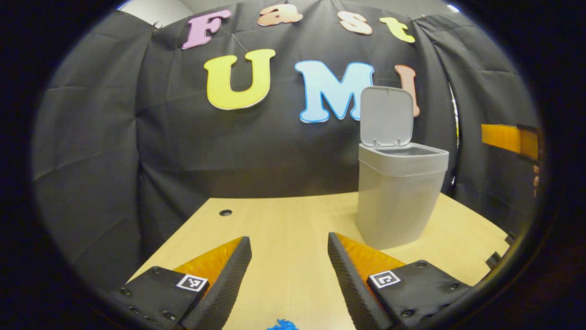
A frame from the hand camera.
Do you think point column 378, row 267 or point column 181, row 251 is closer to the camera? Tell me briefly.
Point column 378, row 267 is in front.

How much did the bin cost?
I can't tell its price from the photo.

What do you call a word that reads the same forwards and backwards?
It's called a palindrome.

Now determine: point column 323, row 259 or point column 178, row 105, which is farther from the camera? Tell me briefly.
Point column 178, row 105 is the farther one.

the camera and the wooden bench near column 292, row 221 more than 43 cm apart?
Yep

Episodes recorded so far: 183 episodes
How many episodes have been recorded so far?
183 episodes.

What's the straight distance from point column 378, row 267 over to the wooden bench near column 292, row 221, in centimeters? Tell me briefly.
They're about 56.1 cm apart.

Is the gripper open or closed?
It's open.

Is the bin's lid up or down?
Up.

